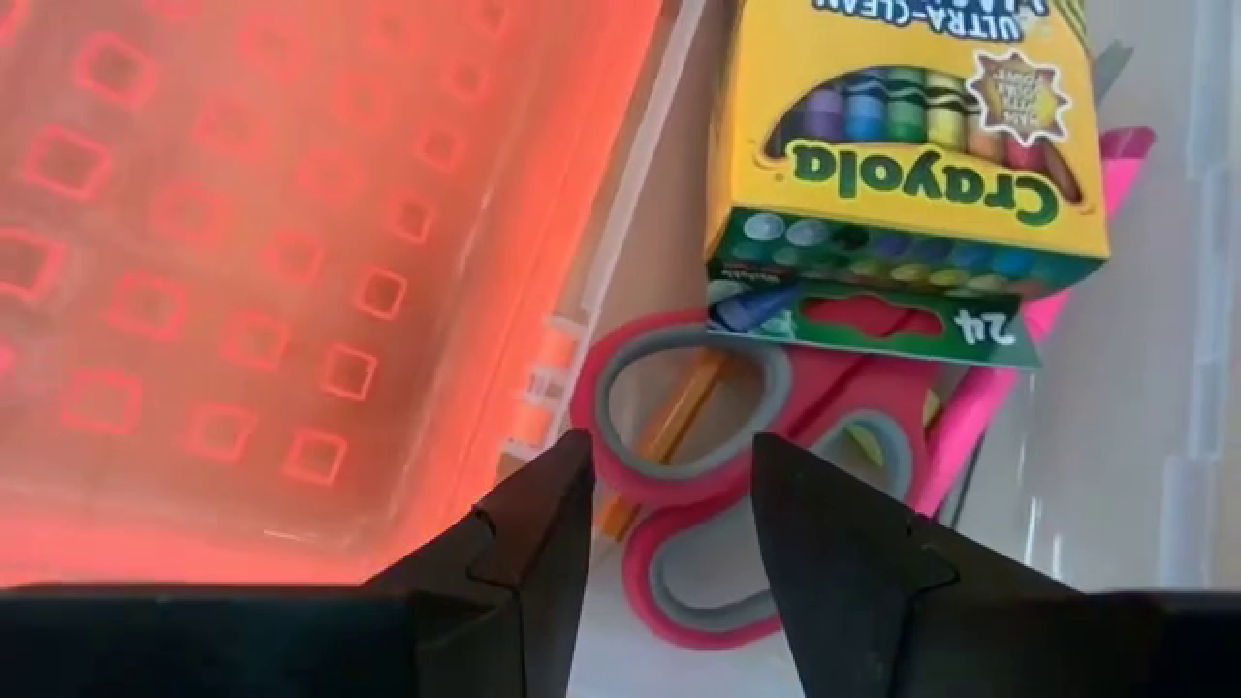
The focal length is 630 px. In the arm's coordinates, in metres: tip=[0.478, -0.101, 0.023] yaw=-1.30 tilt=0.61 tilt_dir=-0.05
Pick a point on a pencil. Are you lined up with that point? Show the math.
Pencil: at (668, 419)
Going straight down, the gripper lands at: (659, 469)
Error right in the picture: about 0.004 m
Error up in the picture: about 0.011 m
Picture right, in the arm's axes = (cos(yaw), sin(yaw)) = (cos(-1.30), sin(-1.30)) = (0.267, -0.964)
Picture up, in the arm's axes = (-sin(yaw), cos(yaw)) = (0.964, 0.267)
Move = error right * picture right + error up * picture up = 0.004 * (0.267, -0.964) + 0.011 * (0.964, 0.267) = (0.012, -0.001) m
New position = tip + move = (0.478, -0.101) + (0.012, -0.001) = (0.490, -0.102) m
Distance to move = sqrt(0.012^2 + (-0.001)^2) = 0.012 m
Lined up (within 0.02 m)? 0.012 < 0.02, so yes
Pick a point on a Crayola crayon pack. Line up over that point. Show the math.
Crayola crayon pack: at (912, 158)
Going straight down, the gripper lands at: (659, 469)
Error right in the picture: about 0.043 m
Error up in the picture: about 0.057 m
Picture right, in the arm's axes = (cos(yaw), sin(yaw)) = (cos(-1.30), sin(-1.30)) = (0.267, -0.964)
Picture up, in the arm's axes = (-sin(yaw), cos(yaw)) = (0.964, 0.267)
Move = error right * picture right + error up * picture up = 0.043 * (0.267, -0.964) + 0.057 * (0.964, 0.267) = (0.066, -0.026) m
New position = tip + move = (0.478, -0.101) + (0.066, -0.026) = (0.544, -0.127) m
Distance to move = sqrt(0.066^2 + (-0.026)^2) = 0.071 m
Lined up before the move (within 0.02 m)? 0.071 >= 0.02, so no
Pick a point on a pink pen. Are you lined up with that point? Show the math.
Pink pen: at (954, 433)
Going straight down, the gripper lands at: (659, 469)
Error right in the picture: about 0.070 m
Error up in the picture: about 0.008 m
Picture right, in the arm's axes = (cos(yaw), sin(yaw)) = (cos(-1.30), sin(-1.30)) = (0.267, -0.964)
Picture up, in the arm's axes = (-sin(yaw), cos(yaw)) = (0.964, 0.267)
Move = error right * picture right + error up * picture up = 0.070 * (0.267, -0.964) + 0.008 * (0.964, 0.267) = (0.026, -0.065) m
New position = tip + move = (0.478, -0.101) + (0.026, -0.065) = (0.504, -0.166) m
Distance to move = sqrt(0.026^2 + (-0.065)^2) = 0.070 m
Lined up (within 0.02 m)? 0.070 >= 0.02, so no
